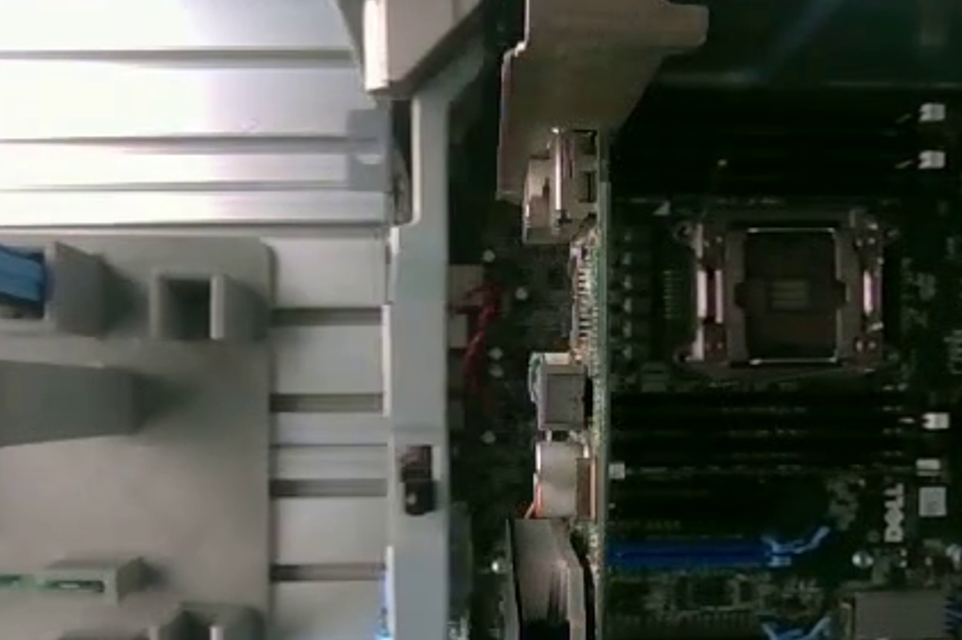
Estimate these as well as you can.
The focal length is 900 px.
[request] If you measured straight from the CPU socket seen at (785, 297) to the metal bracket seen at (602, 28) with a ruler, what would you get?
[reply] ~12.1 inches.
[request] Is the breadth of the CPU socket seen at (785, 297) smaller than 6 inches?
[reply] Yes.
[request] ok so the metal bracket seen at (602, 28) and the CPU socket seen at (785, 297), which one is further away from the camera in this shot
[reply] The CPU socket.
